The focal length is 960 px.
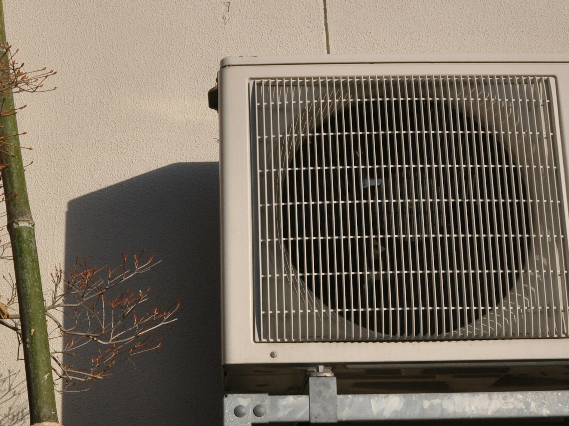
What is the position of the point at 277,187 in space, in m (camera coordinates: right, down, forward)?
(-0.02, -0.06, 2.27)

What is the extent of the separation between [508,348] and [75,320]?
52.9 inches

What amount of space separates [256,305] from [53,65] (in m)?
1.38

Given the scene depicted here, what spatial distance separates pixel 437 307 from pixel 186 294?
0.99 meters

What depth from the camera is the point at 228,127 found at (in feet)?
7.66

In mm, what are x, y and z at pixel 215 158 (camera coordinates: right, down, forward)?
(-225, -176, 3096)

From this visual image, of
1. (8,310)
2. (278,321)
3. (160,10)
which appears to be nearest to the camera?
(278,321)

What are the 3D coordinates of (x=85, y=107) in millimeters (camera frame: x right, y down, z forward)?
(-656, -349, 3121)

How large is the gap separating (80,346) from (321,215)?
91cm

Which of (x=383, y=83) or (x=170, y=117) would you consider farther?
(x=170, y=117)

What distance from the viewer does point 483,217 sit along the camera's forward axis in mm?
2269

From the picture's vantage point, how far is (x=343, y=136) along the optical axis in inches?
90.9

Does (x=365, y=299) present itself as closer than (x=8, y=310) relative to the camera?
Yes

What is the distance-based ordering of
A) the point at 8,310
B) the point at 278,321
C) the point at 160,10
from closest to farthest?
the point at 278,321, the point at 8,310, the point at 160,10

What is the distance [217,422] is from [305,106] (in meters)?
1.03

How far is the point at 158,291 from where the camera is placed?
294cm

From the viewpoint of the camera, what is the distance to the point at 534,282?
7.41 ft

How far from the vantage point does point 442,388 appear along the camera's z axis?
2.57 meters

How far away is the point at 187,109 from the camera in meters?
3.14

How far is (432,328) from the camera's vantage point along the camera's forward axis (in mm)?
2192

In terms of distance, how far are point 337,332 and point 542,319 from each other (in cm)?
47

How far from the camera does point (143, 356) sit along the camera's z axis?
113 inches
